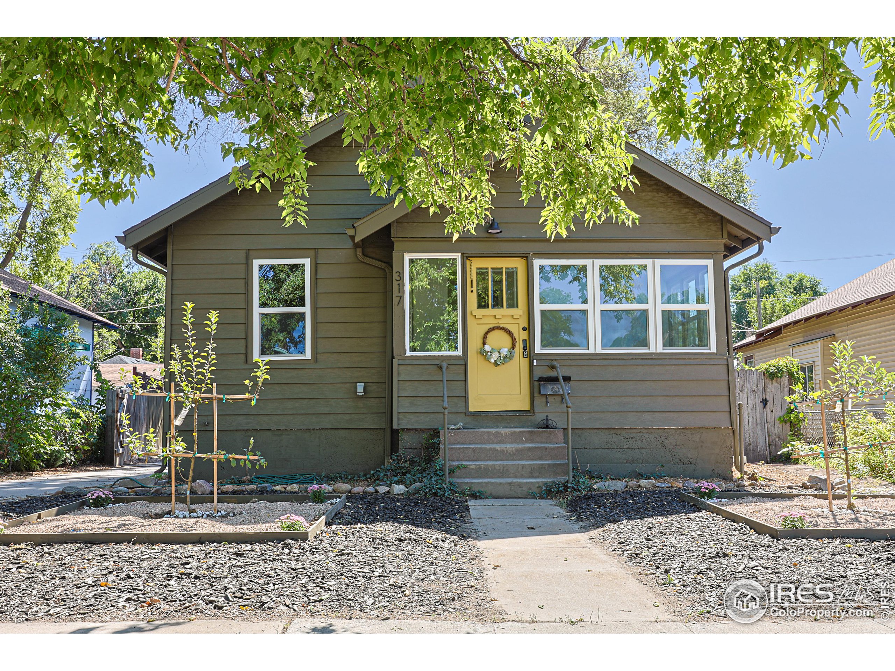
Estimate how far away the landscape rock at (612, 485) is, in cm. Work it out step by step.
Opposite edges: (594, 485), (626, 486)
Physical size ≈ 37.1 cm
Size in the image = √((626 - 594)² + (486 - 485)²) = 32 px
Focal length ≈ 650 px
Distance from the camera = focal length × physical size / size in the image = 650 × 37.1 / 32 = 753.6 cm
